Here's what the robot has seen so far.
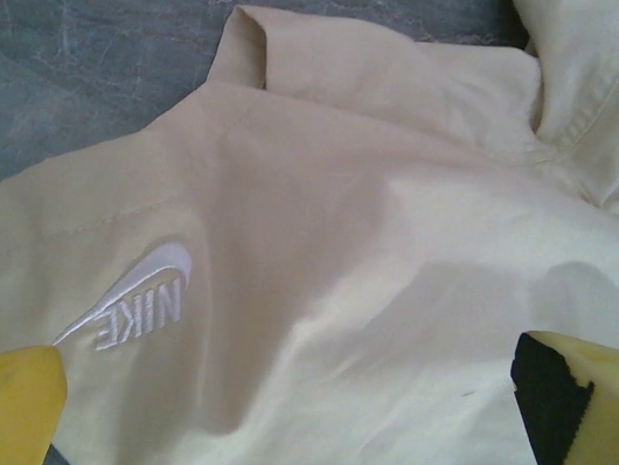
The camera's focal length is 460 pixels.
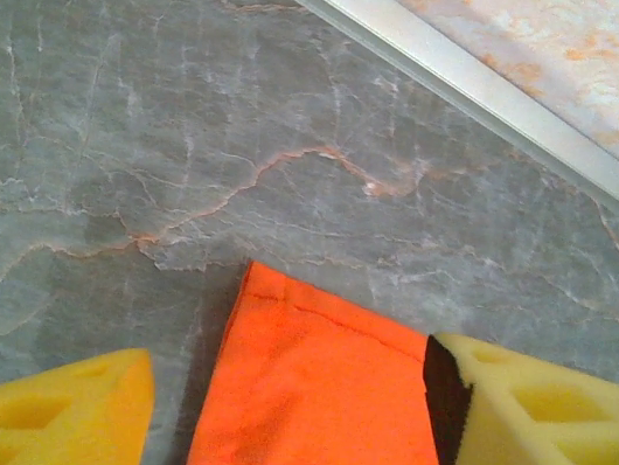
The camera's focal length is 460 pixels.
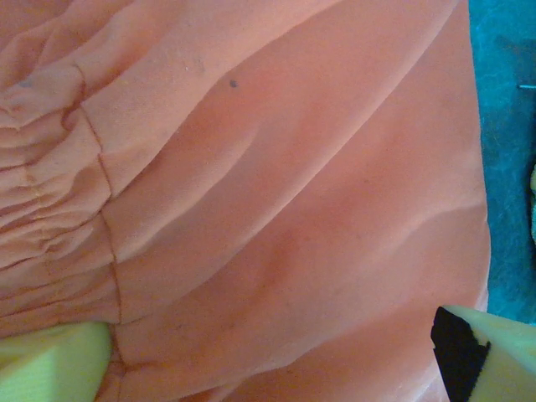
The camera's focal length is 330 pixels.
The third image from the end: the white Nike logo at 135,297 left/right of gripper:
left
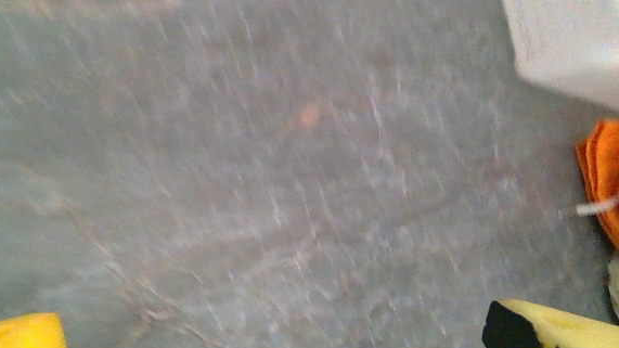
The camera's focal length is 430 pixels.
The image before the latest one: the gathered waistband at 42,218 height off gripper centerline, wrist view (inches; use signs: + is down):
-1.4
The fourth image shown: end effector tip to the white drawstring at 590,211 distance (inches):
17.3
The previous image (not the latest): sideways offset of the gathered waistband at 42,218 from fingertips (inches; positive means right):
-2.1
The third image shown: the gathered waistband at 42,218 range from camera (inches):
3.1
